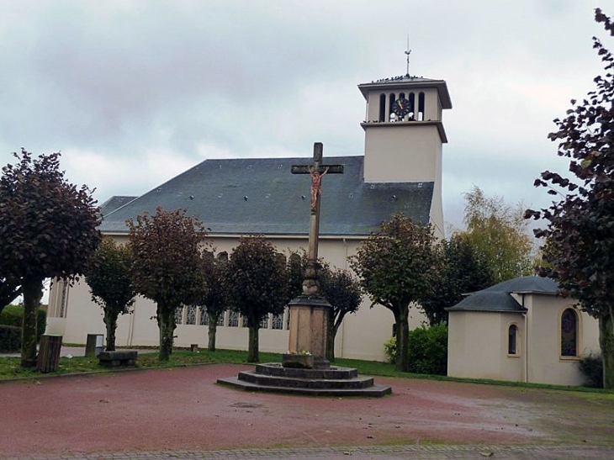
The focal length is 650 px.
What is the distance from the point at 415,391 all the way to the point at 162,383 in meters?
6.50

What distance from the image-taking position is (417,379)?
833 inches

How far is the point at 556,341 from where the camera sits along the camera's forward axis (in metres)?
27.3

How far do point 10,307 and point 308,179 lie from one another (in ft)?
59.6

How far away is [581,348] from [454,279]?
7.58 meters

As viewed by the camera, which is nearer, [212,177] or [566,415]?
[566,415]

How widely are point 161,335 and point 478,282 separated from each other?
1822 cm

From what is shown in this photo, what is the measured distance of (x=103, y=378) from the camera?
1644cm

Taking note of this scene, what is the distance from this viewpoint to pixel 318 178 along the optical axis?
1817 centimetres

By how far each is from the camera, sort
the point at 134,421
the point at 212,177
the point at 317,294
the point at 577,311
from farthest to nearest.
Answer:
the point at 212,177 → the point at 577,311 → the point at 317,294 → the point at 134,421

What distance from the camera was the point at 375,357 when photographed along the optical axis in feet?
114

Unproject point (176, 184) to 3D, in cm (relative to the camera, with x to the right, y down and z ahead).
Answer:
(-853, -296, 4253)

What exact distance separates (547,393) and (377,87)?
24.1 metres

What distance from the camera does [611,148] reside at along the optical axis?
7.30 m

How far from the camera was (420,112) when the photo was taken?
3891 cm

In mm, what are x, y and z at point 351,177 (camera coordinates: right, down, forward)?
(2733, -3167, 39594)

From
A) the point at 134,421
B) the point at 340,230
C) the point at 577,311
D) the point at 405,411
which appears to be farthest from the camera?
the point at 340,230

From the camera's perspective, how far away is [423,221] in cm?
3425

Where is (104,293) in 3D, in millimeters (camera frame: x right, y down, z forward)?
(-8295, 2621, 26734)

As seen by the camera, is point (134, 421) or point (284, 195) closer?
point (134, 421)

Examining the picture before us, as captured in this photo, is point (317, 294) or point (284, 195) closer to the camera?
point (317, 294)

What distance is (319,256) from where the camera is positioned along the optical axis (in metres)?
36.0

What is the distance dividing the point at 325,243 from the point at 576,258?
28.3 meters
